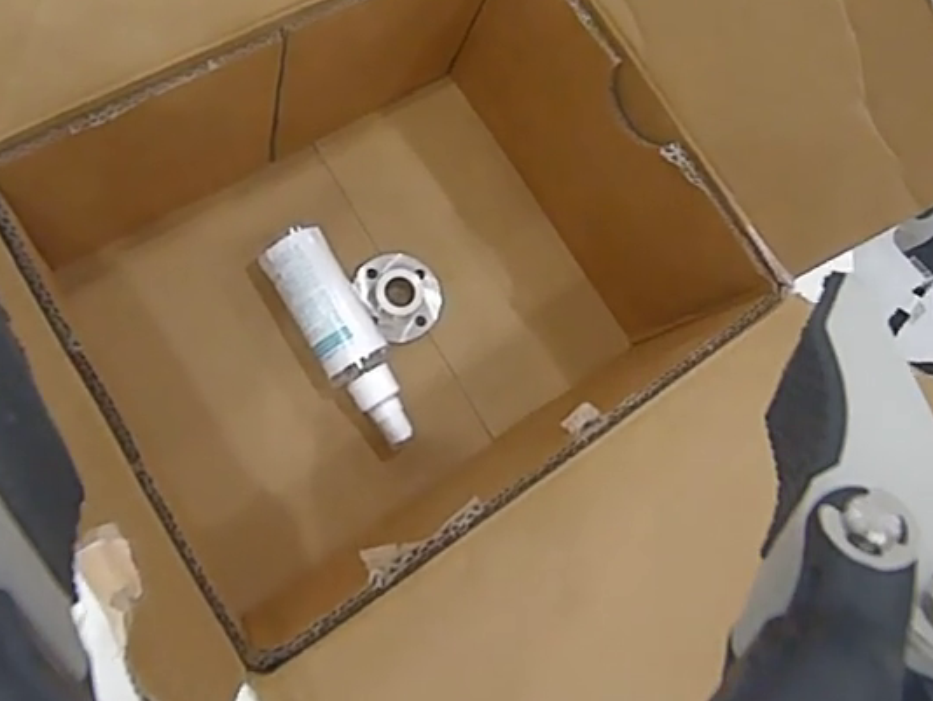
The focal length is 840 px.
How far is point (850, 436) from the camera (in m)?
0.09
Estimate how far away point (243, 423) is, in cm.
50.9
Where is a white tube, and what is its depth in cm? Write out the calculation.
Location: (299, 261)
Edge pixels: (285, 237), (403, 441)
Span in the image = sqrt((403 - 285)**2 + (441 - 237)**2) = 236 px
Real span ~ 13.9 cm
Depth = focal length * real span / span in the image = 840 * 13.9 / 236 = 49.5 cm
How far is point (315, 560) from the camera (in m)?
0.49
